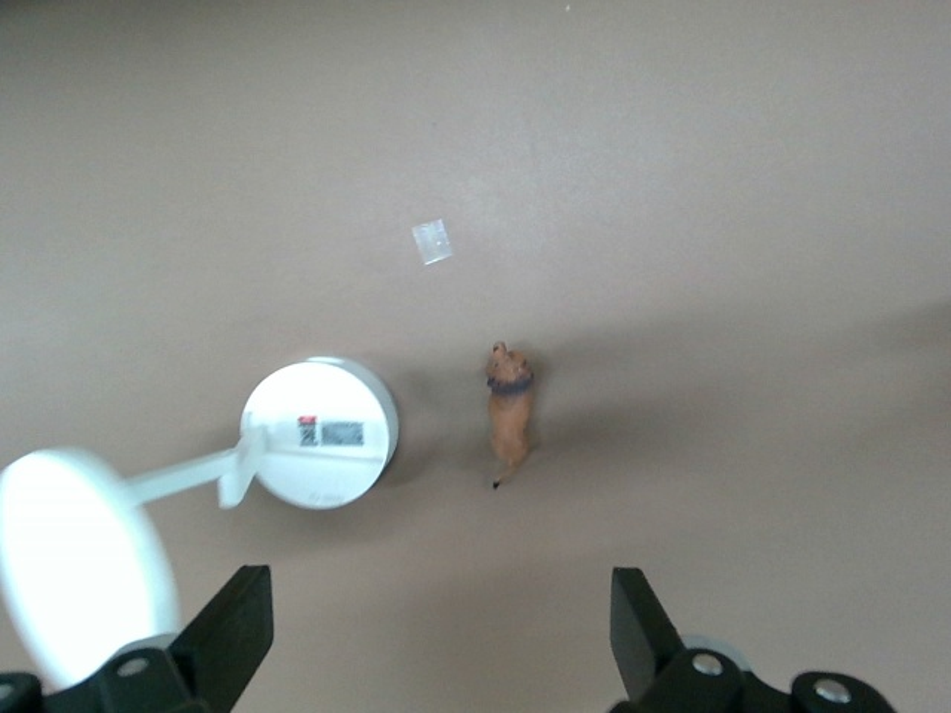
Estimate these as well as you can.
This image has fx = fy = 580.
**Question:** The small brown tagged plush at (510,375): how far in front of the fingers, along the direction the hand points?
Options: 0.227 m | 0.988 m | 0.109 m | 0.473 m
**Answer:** 0.227 m

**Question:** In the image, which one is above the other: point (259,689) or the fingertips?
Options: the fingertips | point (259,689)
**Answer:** the fingertips

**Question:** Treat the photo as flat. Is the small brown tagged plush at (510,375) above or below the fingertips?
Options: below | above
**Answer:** above

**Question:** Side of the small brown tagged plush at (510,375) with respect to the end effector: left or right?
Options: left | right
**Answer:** right

